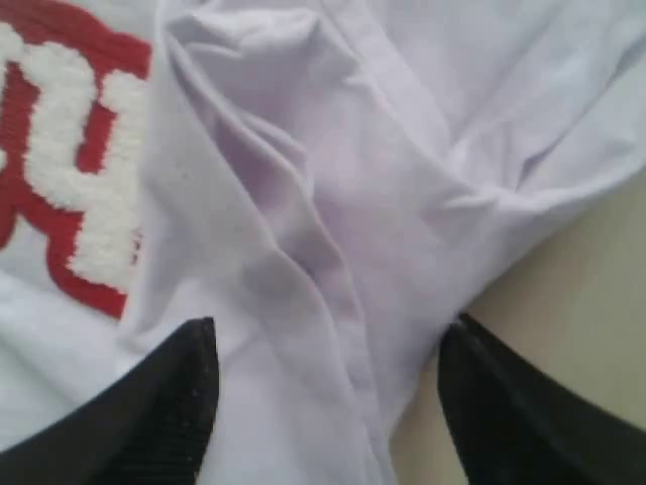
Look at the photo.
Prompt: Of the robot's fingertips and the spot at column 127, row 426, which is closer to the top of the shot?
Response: the robot's fingertips

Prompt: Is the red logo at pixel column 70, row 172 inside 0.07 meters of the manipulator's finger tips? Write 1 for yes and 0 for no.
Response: 0

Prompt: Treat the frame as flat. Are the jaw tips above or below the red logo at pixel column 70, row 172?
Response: below

